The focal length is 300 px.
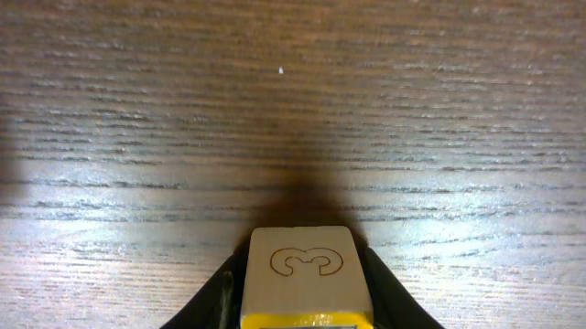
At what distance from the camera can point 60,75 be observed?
0.235ft

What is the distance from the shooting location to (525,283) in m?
0.10

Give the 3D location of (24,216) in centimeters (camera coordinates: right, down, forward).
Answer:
(-8.0, 1.5, 8.8)

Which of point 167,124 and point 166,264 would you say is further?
point 166,264

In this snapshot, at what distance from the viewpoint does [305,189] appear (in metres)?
0.09

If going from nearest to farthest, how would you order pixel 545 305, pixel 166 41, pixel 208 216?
pixel 166 41, pixel 208 216, pixel 545 305

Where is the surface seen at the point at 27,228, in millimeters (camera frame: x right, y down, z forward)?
(-81, 20, 90)

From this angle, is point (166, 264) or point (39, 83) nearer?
point (39, 83)

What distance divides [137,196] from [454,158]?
0.09 m

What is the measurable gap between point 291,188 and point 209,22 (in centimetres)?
4.7

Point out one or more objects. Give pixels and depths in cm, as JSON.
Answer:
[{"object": "yellow-edged block", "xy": [303, 274], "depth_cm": 7.4}]

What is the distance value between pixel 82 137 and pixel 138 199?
0.072 feet

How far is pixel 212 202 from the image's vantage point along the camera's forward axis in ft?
0.29

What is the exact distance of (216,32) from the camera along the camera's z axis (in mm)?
67

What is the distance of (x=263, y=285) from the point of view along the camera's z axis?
0.235 ft

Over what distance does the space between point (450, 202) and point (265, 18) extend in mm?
73

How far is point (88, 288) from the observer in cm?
10.1

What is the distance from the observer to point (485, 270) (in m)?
0.10
